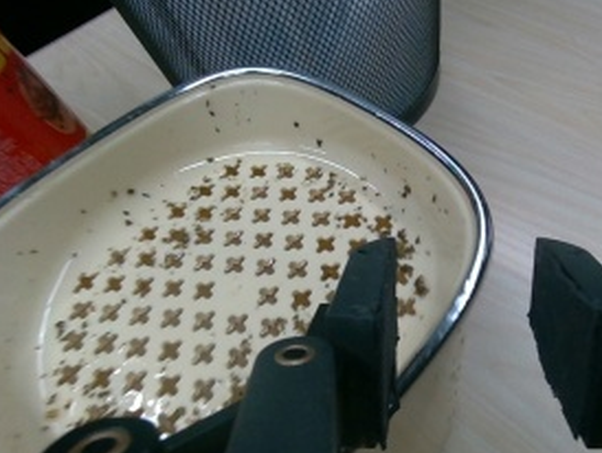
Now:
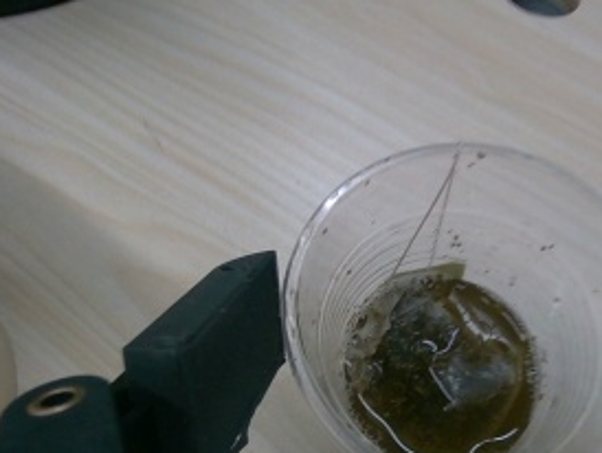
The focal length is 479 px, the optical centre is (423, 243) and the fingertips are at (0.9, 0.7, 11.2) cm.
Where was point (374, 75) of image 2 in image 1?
out of view
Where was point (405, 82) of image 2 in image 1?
out of view
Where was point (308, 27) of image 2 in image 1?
[575, 147]
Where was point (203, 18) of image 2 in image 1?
[489, 147]
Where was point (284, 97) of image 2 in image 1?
[577, 214]
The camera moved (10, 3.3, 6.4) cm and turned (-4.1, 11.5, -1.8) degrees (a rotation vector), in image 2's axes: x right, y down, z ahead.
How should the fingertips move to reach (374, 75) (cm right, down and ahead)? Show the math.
In image 1: out of view, so can't triangulate
Depth by eye ≈ 24.4 cm
Right of the camera = (x - centre x) * depth / focal length = (374 - 423) * 24.4 / 479 = -2.5 cm
Down from the camera = (y - centre y) * depth / focal length = (75 - 243) * 24.4 / 479 = -8.6 cm
From the fingertips = (right, down, depth) - fingertips = (-2.5, -8.6, 24.4) - (0.9, 0.7, 11.2) = (-3.4, -9.3, 13.2) cm
Between the fingers? no
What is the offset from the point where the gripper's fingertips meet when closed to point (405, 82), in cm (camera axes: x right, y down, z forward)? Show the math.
In image 1: out of view, so can't triangulate
Depth by eye ≈ 24.4 cm
Right of the camera = (x - centre x) * depth / focal length = (405 - 423) * 24.4 / 479 = -0.9 cm
Down from the camera = (y - centre y) * depth / focal length = (82 - 243) * 24.4 / 479 = -8.2 cm
From the fingertips = (right, down, depth) - fingertips = (-0.9, -8.2, 24.4) - (0.9, 0.7, 11.2) = (-1.8, -8.9, 13.2) cm
Between the fingers? no
